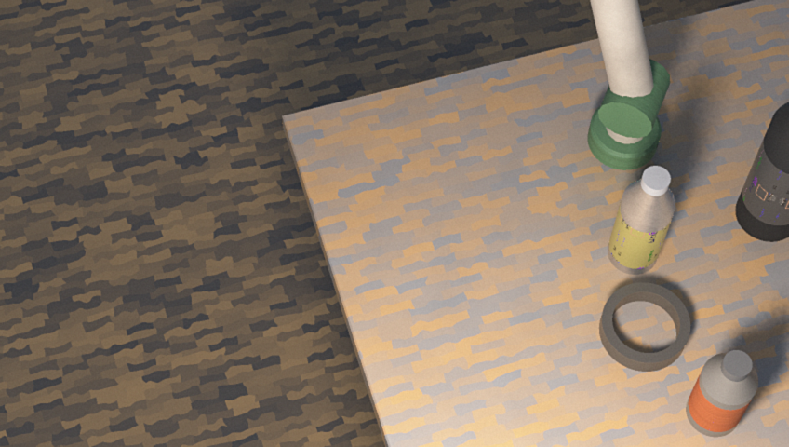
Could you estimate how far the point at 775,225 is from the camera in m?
1.827

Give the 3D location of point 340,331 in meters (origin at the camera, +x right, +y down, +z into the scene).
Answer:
(-0.085, 0.168, 2.493)

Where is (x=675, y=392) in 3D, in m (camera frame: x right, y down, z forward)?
(0.313, 0.188, 1.766)

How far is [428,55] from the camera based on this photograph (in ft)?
9.019

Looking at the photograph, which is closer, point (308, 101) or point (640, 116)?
point (640, 116)

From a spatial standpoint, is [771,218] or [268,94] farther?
[268,94]

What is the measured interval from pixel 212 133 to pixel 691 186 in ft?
3.340

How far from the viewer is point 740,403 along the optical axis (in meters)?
1.662

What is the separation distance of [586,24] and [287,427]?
90.7 cm

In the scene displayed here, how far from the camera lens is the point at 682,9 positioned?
9.209 feet

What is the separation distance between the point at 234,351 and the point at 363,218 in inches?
26.59

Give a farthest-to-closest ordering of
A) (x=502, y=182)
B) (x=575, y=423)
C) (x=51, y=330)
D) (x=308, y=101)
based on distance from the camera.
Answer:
(x=308, y=101), (x=51, y=330), (x=502, y=182), (x=575, y=423)

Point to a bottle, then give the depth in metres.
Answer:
(722,393), 1.658 metres

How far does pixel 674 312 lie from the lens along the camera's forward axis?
70.73 inches

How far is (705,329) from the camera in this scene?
5.920 ft

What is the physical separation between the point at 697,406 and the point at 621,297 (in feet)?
0.518

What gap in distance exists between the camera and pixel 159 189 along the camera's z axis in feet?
8.561

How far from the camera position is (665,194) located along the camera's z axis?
1.717m
